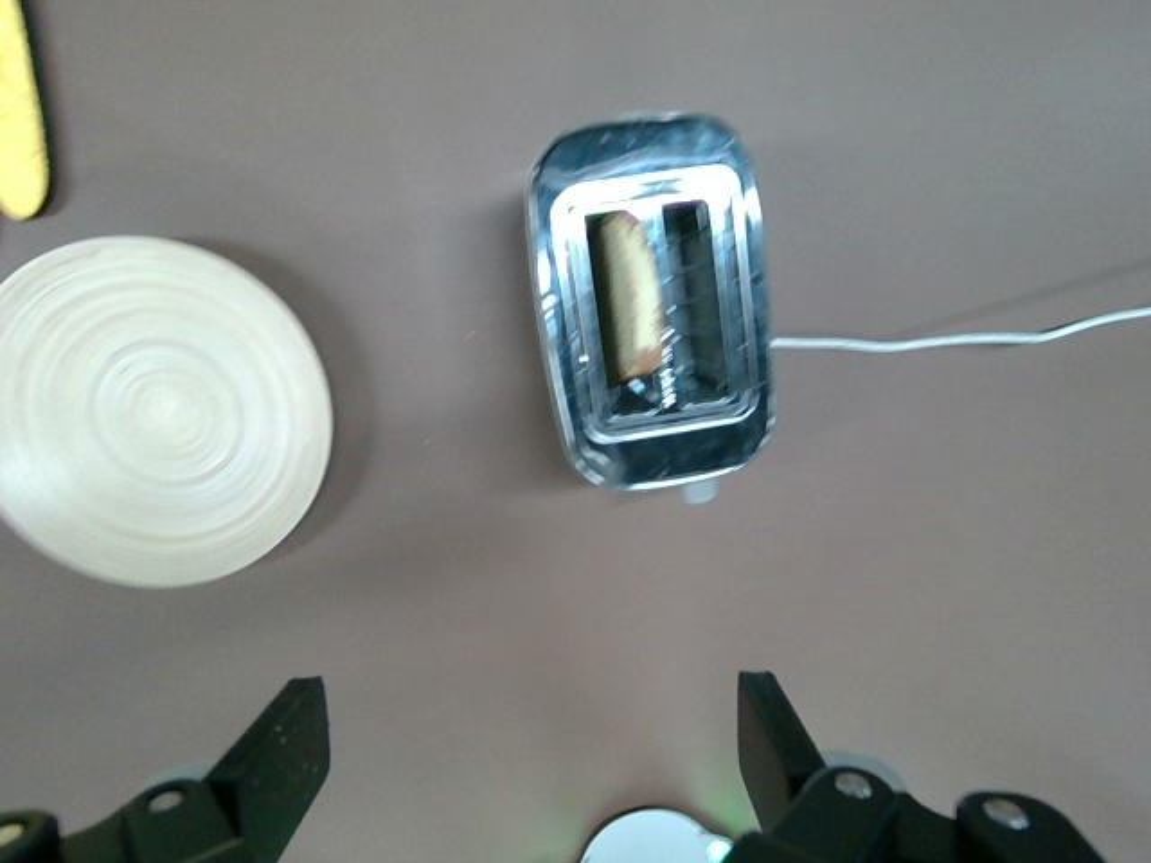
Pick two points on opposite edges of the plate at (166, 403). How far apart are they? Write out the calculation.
Real span ≈ 31.4 cm
Edges: (166, 240), (166, 585)
Apparent span = 585 - 240 = 345 px
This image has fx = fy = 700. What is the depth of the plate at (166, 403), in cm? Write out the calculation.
Distance = focal length * real span / apparent span = 700 * 31.4 / 345 = 63.7 cm
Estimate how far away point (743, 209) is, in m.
0.457
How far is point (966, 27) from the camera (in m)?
0.616
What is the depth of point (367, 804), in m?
0.720
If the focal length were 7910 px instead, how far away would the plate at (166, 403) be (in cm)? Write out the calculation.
Distance = focal length * real span / apparent span = 7910 * 31.4 / 345 = 719.9 cm
